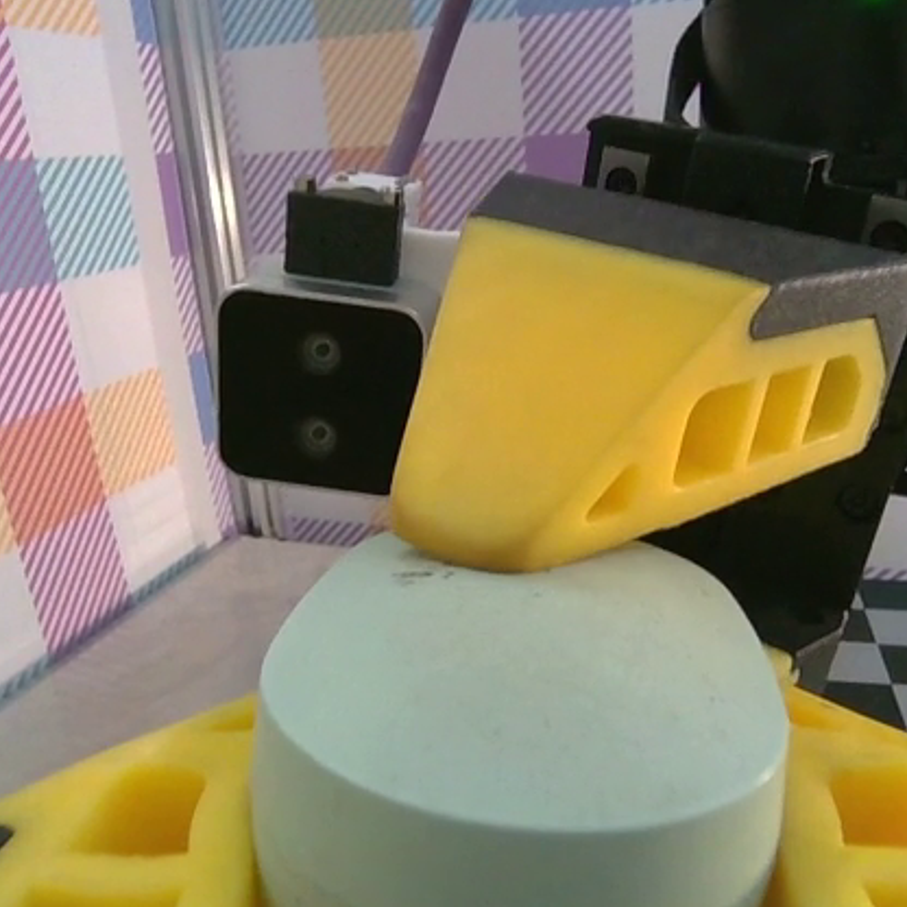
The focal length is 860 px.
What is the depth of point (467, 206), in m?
0.715
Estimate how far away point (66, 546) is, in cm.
64.8
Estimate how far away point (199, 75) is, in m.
0.727
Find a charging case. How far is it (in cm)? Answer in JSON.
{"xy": [502, 753], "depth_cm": 5.0}
